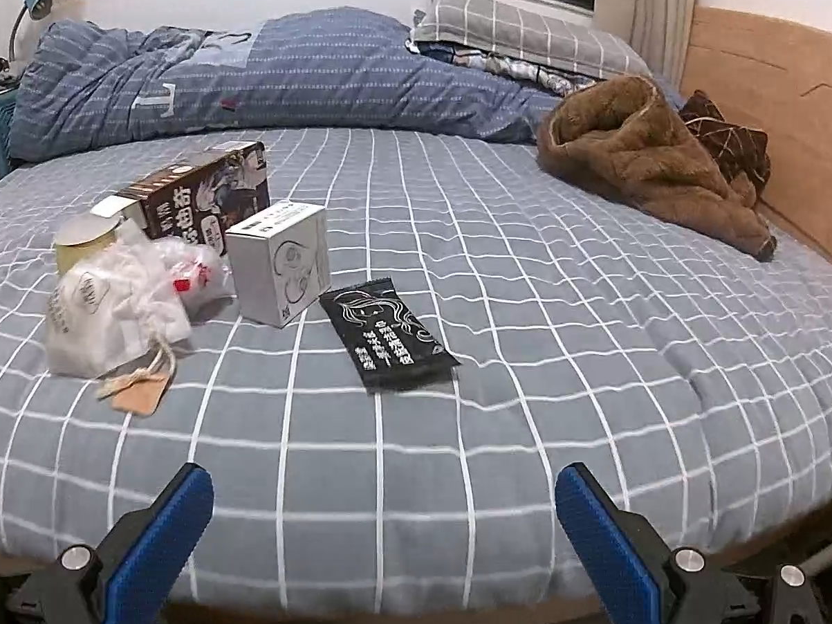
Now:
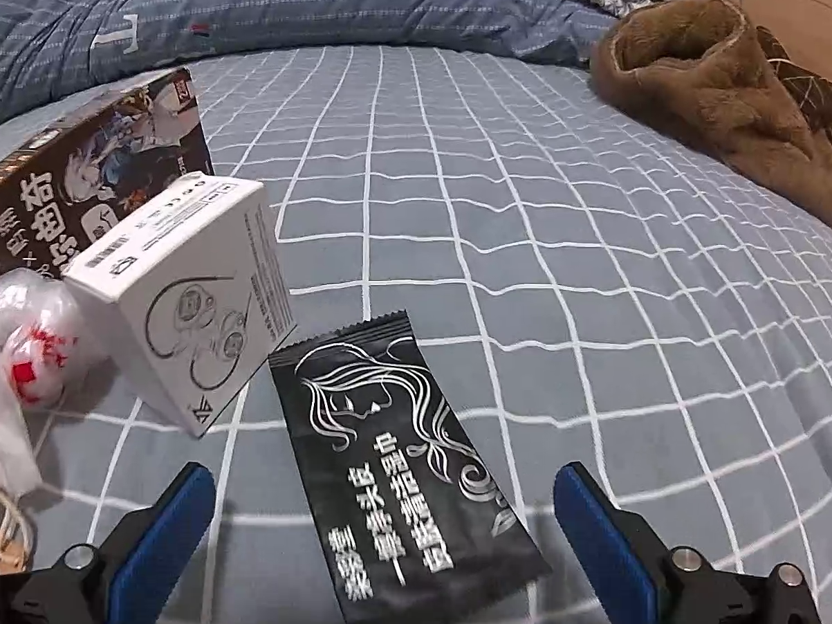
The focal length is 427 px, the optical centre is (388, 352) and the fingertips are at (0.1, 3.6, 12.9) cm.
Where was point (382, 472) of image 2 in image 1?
[379, 333]
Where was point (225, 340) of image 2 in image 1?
[300, 279]
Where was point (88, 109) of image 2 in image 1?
[206, 157]
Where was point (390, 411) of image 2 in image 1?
[383, 313]
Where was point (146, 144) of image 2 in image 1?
[239, 185]
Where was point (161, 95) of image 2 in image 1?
[249, 156]
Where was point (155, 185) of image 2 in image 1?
[240, 211]
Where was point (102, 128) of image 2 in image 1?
[217, 170]
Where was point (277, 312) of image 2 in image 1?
[323, 275]
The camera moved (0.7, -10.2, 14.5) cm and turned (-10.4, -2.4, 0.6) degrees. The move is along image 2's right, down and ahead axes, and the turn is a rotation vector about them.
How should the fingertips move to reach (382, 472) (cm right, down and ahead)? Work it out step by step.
Match in image 1: (379, 333)
Lens distortion: small
Without the rotation = (379, 333) rotated by (10.4, 2.4, -0.6) degrees = (396, 254)
Disparity in y = 254 − 472 = -218 px
Pixels from centre = 254 − 352 = -98 px
Depth = (focal length × move down − pixels from centre × move ahead) / disparity = (427 × (-10.2) − (-98) × 14.5) / (-218) = (-4355.4 − (-1421)) / (-218) = -2934.4 / (-218) = 13.5 cm
Right of the camera = (x − centre x) × depth / focal length = (382 − 388) × 13.5 / 427 = -0.2 cm
Down from the camera = (y − centre y) × depth / focal length = (472 − 352) × 13.5 / 427 = 3.8 cm
Offset = (right, down, depth) − fingertips = (-0.2, 3.8, 13.5) − (0.1, 3.6, 12.9) = (-0.3, 0.2, 0.6) cm
Would the fingertips close on that exact spot? yes
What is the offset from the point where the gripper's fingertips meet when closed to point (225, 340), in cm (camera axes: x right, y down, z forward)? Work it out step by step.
Match in image 1: (300, 279)
Lens distortion: small
Without the rotation = (300, 279) rotated by (10.4, 2.4, -0.6) degrees = (313, 198)
Disparity in y = 198 − 340 = -142 px
Pixels from centre = 198 − 352 = -154 px
Depth = (focal length × move down − pixels from centre × move ahead) / disparity = (427 × (-10.2) − (-154) × 14.5) / (-142) = (-4355.4 − (-2233)) / (-142) = -2122.4 / (-142) = 14.9 cm
Right of the camera ≈ -6.0 cm
Down from the camera ≈ -0.4 cm
Offset = (right, down, depth) − fingertips = (-6.0, -0.4, 14.9) − (0.1, 3.6, 12.9) = (-6.1, -4.0, 2.0) cm
Would the fingertips close on that exact spot? no
